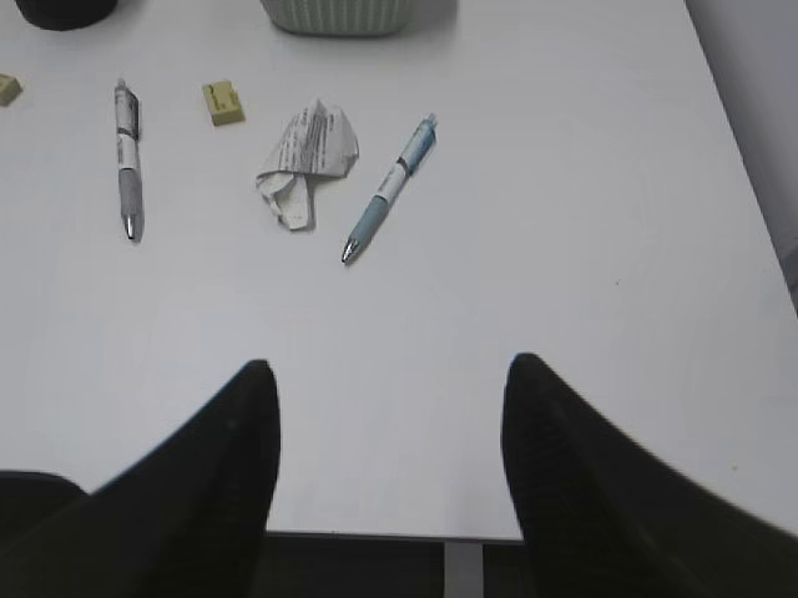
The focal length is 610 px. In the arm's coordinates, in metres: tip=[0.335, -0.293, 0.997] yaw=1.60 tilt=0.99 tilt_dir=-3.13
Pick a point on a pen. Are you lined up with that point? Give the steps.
Pen: at (422, 142)
Spot straight below the gripper: (377, 566)
Gap right in the image ≈ 0.032 m
Gap up in the image ≈ 0.272 m
Image right, in the arm's axes = (cos(yaw), sin(yaw)) = (cos(1.60), sin(1.60)) = (-0.029, 1.000)
Image up, in the arm's axes = (-sin(yaw), cos(yaw)) = (-1.000, -0.029)
Move = gap right × image right + gap up × image up = 0.032 × (-0.029, 1.000) + 0.272 × (-1.000, -0.029) = (-0.273, 0.024) m
Target = tip + move = (0.335, -0.293) + (-0.273, 0.024) = (0.062, -0.269) m
Length of the move = √((-0.273)² + 0.024²) = 0.274 m
Lined up (within 0.02 m)? 0.274 ≥ 0.02, so no
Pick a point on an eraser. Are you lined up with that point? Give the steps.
Eraser: at (222, 102)
Spot straight below the gripper: (377, 566)
Gap right in the image ≈ -0.111 m
Gap up in the image ≈ 0.303 m
Image right, in the arm's axes = (cos(yaw), sin(yaw)) = (cos(1.60), sin(1.60)) = (-0.029, 1.000)
Image up, in the arm's axes = (-sin(yaw), cos(yaw)) = (-1.000, -0.029)
Move = gap right × image right + gap up × image up = -0.111 × (-0.029, 1.000) + 0.303 × (-1.000, -0.029) = (-0.300, -0.120) m
Target = tip + move = (0.335, -0.293) + (-0.300, -0.120) = (0.035, -0.413) m
Length of the move = √((-0.300)² + (-0.120)²) = 0.323 m
Lined up (within 0.02 m)? 0.323 ≥ 0.02, so no
